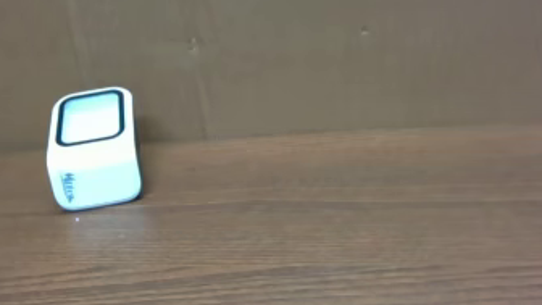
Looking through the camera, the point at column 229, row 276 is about 40.3 centimeters away.
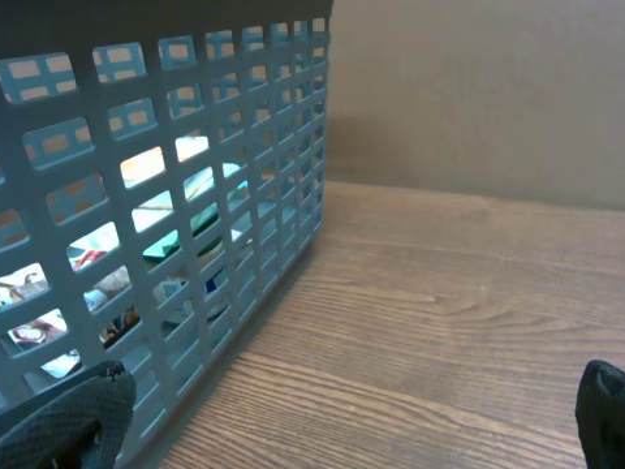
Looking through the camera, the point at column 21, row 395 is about 17.6 centimeters away.
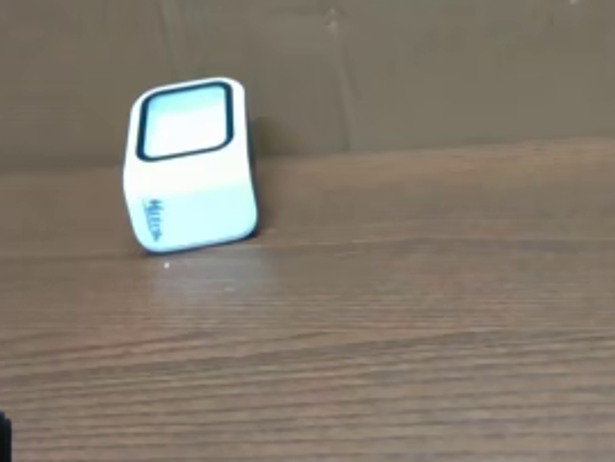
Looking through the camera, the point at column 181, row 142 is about 53.3 centimeters away.
